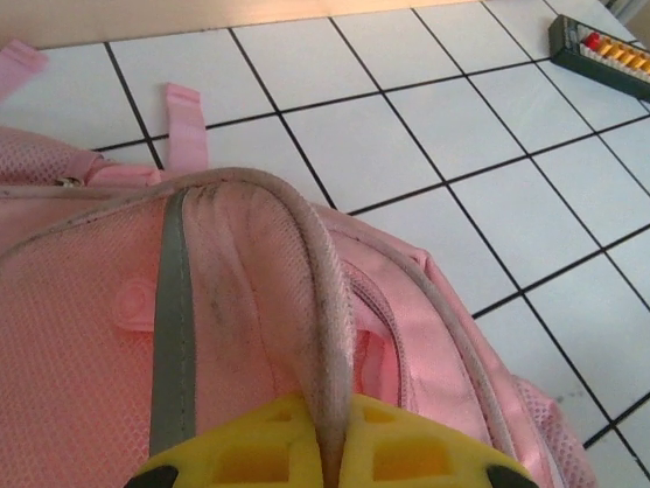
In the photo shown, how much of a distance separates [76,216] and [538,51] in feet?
1.589

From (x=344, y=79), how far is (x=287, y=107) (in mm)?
65

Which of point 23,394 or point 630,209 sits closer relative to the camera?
point 23,394

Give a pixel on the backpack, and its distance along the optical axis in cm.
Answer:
(60, 354), 20.0 cm

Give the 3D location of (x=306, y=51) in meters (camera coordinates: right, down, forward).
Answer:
(-0.016, -0.165, 0.397)

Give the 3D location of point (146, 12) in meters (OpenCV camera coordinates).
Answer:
(-0.132, -0.172, 0.338)

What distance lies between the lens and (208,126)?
33.1 centimetres

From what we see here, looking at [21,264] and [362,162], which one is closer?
[21,264]

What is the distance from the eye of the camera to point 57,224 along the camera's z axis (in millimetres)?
228

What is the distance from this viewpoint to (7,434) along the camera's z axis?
0.185 meters

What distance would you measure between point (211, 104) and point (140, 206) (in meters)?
0.147

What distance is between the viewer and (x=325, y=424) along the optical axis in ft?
0.250

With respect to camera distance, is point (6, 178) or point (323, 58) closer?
point (6, 178)

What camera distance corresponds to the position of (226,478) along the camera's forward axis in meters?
0.068

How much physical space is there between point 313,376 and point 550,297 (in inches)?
11.96

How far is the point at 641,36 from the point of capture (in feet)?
2.051

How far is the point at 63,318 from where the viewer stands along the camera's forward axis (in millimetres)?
207

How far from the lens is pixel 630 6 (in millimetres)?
617
